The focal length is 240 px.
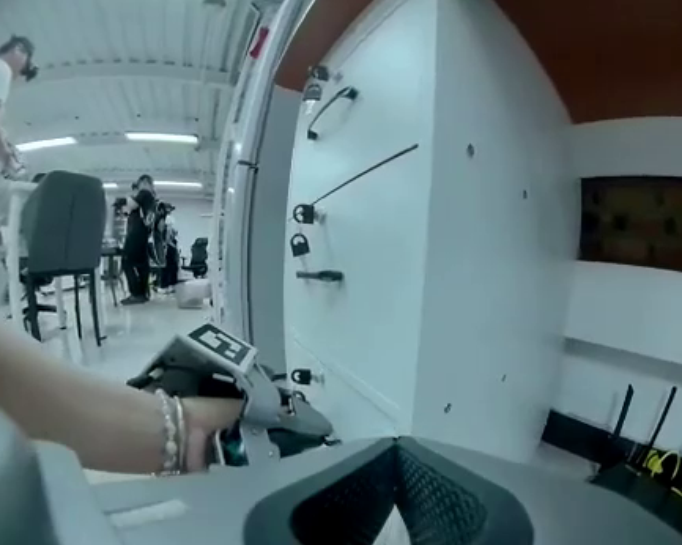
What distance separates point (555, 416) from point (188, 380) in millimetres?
643

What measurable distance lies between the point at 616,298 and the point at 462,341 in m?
0.372

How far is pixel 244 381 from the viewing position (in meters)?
0.173

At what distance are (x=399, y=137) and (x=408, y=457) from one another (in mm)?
188

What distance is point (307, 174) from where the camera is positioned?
32.6 cm

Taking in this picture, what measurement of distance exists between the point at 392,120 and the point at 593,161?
446 mm

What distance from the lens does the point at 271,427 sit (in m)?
0.189

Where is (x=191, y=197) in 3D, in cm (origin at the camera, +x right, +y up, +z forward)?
(-321.1, 165.2, 493.8)

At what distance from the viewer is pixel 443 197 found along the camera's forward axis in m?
0.131

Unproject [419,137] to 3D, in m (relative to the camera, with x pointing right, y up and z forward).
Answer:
(0.045, 0.086, 0.137)

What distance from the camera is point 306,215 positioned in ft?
0.847

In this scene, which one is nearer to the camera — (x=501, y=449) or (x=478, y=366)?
(x=478, y=366)

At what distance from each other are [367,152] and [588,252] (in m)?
0.536

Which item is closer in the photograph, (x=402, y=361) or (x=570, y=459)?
(x=402, y=361)

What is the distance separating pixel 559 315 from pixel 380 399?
338 millimetres

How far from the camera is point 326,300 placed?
0.821ft

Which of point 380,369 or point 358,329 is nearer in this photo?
point 380,369

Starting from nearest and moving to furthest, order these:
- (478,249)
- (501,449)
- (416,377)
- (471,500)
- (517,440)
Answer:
(471,500)
(416,377)
(478,249)
(501,449)
(517,440)

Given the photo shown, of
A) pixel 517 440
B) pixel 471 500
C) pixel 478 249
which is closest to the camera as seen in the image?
pixel 471 500

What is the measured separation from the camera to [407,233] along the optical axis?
142 mm

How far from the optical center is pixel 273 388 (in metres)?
0.189

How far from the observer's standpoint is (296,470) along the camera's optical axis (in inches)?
2.66

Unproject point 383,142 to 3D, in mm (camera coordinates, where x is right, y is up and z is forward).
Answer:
(28, 99, 172)
